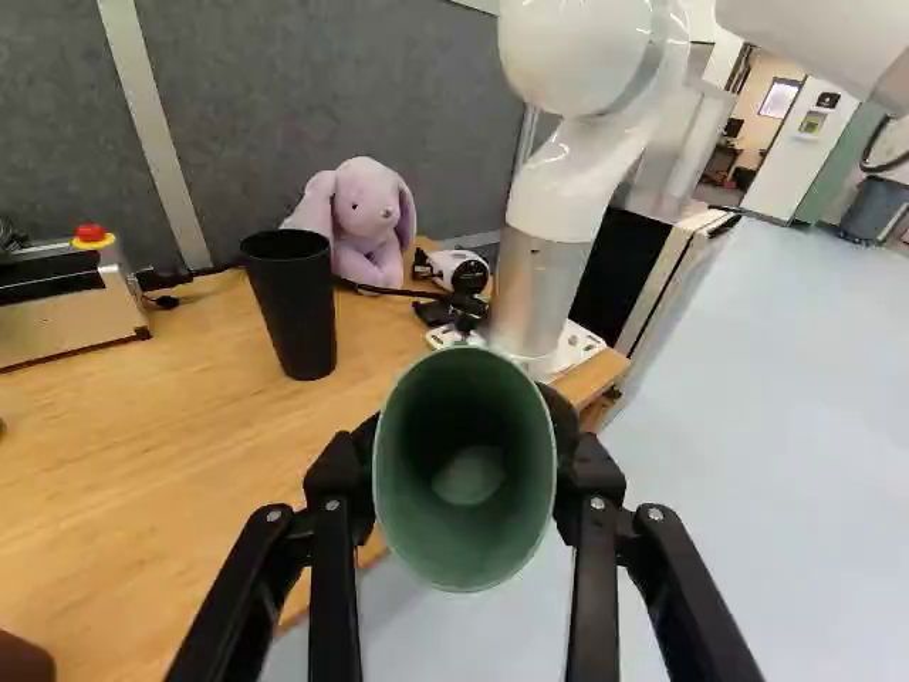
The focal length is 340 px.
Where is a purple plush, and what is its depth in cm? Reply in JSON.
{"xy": [365, 220], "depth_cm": 53.9}
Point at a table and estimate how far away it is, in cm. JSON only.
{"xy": [155, 442], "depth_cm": 34.6}
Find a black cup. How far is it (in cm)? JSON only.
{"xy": [296, 304], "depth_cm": 36.6}
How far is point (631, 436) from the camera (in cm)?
139.9
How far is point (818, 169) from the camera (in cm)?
454.2
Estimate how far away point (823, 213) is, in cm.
501.5
